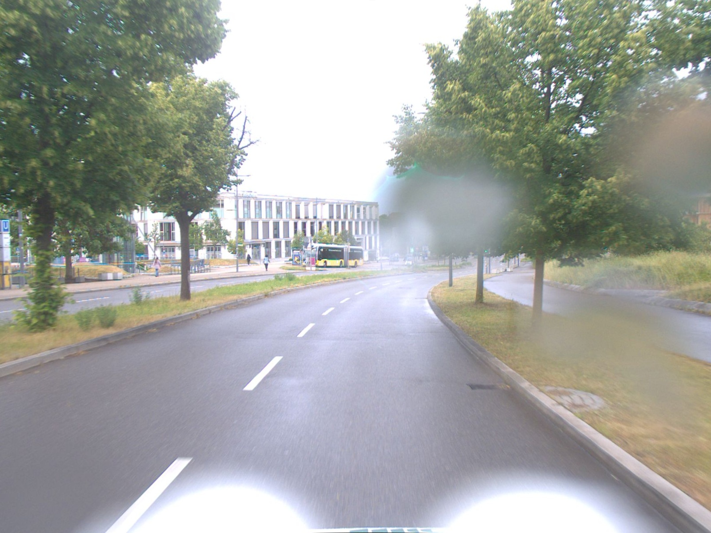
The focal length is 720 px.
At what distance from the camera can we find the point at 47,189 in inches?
503

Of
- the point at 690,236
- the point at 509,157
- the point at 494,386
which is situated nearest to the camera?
the point at 494,386

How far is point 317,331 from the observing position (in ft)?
51.2

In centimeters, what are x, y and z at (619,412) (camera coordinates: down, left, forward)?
(133, -252, 680)

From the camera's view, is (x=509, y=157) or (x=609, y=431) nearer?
(x=609, y=431)

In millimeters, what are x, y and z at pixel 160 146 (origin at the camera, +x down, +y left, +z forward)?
(-2471, 4210, 15546)

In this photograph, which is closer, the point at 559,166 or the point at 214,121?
the point at 559,166

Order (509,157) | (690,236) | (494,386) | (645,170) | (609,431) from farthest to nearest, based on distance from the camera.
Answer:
1. (690,236)
2. (509,157)
3. (645,170)
4. (494,386)
5. (609,431)

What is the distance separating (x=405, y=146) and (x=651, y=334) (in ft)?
34.9

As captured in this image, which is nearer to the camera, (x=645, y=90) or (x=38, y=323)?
(x=645, y=90)

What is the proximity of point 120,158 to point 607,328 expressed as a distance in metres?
10.1

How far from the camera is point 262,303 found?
25377 mm

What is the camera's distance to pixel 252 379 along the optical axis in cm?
931

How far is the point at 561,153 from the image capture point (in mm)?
11544

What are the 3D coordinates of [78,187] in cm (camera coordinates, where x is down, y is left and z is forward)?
(-134, 495, 1292)

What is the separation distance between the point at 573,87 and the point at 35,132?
364 inches

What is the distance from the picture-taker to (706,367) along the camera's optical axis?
29.2 ft

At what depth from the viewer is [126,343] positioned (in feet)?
43.1

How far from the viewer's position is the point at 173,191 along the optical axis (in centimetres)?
2126

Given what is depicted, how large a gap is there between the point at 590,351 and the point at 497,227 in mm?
2689

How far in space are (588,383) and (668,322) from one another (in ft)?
24.7

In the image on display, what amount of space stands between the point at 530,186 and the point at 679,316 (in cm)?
595

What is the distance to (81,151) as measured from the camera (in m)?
12.8
